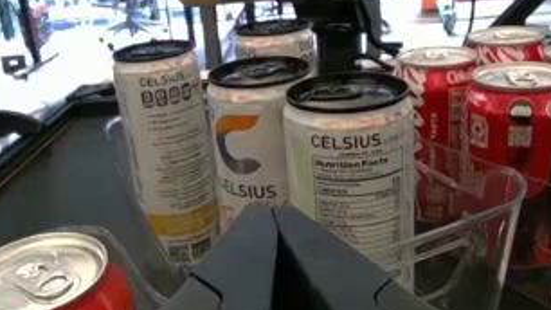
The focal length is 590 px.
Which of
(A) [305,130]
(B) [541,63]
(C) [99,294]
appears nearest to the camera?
(C) [99,294]

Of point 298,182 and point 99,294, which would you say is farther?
point 298,182

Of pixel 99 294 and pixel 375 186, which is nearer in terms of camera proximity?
pixel 99 294

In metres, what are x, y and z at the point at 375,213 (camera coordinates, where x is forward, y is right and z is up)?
(0.299, 0.049, -0.029)

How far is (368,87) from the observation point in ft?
1.005

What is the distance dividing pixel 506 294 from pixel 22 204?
17.15 inches

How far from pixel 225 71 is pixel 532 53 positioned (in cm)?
23.0

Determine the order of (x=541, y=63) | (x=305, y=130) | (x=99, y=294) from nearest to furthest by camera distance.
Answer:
(x=99, y=294), (x=305, y=130), (x=541, y=63)

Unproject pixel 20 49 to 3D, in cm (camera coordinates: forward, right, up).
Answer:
(390.7, -179.1, 74.2)

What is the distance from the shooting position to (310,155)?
11.40 inches

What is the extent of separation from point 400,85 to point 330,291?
0.802 ft

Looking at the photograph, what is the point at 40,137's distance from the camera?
2.307 ft

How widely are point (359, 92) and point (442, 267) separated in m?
0.133

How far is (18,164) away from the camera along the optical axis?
64.5cm

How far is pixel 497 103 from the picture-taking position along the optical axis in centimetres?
37.3

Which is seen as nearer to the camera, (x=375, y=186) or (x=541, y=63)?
(x=375, y=186)

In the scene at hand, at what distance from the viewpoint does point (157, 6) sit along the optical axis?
12.201 feet

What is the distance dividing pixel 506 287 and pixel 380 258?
126 mm

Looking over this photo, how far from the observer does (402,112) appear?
292 mm

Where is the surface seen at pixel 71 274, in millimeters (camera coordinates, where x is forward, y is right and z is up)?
(234, -84, -49)

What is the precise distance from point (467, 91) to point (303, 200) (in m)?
0.154

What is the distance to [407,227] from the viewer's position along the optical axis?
316mm

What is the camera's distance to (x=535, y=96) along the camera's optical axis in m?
0.370
